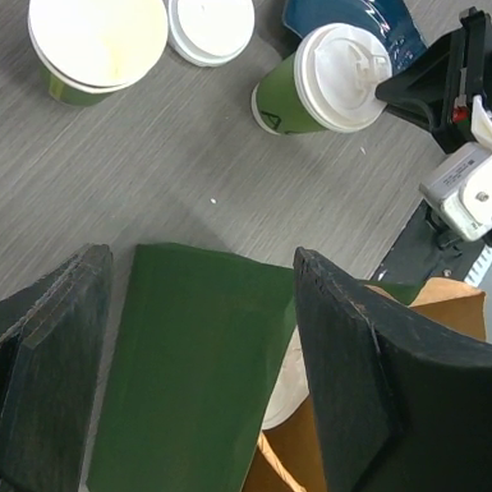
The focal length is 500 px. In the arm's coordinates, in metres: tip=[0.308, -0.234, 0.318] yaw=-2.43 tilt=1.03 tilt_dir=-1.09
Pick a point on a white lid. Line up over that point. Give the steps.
White lid: pixel (343, 61)
Going straight down, the gripper lands at: (79, 251)
Error right in the image ≈ 0.191 m
Error up in the image ≈ 0.151 m
Image right, in the arm's axes = (cos(yaw), sin(yaw)) = (cos(-2.43), sin(-2.43)) = (-0.757, -0.653)
Image up, in the arm's axes = (-sin(yaw), cos(yaw)) = (0.653, -0.757)
Move = error right × image right + error up × image up = 0.191 × (-0.757, -0.653) + 0.151 × (0.653, -0.757) = (-0.046, -0.239) m
New position = tip + move = (0.308, -0.234) + (-0.046, -0.239) = (0.262, -0.473) m
Length of the move = √((-0.046)² + (-0.239)²) = 0.243 m
Lined up before the move (within 0.02 m)? 0.243 ≥ 0.02, so no
